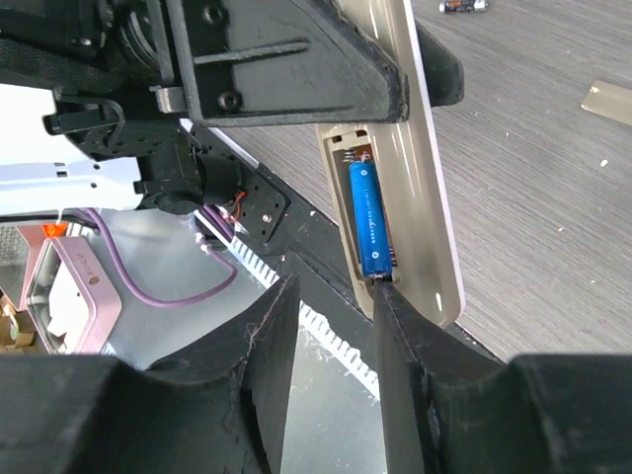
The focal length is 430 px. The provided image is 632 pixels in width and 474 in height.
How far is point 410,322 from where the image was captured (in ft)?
0.32

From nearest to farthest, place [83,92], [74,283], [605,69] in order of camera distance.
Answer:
[83,92] → [605,69] → [74,283]

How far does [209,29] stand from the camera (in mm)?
158

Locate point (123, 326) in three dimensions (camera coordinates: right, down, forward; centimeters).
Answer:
(-33.5, 15.7, 76.6)

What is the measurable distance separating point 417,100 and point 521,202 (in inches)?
10.92

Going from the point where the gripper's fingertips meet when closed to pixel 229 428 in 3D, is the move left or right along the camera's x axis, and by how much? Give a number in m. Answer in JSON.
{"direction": "left", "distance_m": 0.018}

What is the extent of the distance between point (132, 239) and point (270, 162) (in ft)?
1.07

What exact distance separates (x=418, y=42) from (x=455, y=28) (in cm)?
30.5

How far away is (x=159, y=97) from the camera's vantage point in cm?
16.8

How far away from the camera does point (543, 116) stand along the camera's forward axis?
1.150 feet

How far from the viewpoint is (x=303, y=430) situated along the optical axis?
0.54 meters

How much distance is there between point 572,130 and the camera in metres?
0.34

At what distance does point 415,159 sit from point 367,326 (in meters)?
0.35

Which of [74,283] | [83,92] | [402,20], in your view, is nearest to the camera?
[402,20]

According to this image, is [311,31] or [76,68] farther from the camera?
[76,68]

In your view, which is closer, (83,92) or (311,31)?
(311,31)

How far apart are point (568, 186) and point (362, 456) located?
1.193 feet

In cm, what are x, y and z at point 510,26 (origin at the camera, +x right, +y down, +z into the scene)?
(17.0, -18.5, 36.2)

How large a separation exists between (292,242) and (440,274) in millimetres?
383

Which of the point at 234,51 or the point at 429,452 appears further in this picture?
the point at 234,51

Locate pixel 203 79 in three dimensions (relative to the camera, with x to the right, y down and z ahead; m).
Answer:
(-0.041, -0.058, 0.161)

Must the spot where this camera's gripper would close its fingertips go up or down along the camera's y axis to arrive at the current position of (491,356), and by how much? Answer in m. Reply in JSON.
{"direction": "down", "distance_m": 0.096}

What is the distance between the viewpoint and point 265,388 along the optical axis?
3.33 inches

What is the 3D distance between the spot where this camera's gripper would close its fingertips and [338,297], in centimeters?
34.3

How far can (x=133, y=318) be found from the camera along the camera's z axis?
0.74 m

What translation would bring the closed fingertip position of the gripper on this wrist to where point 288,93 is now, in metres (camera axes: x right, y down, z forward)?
(-0.016, -0.067, -0.002)

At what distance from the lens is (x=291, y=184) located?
0.52m
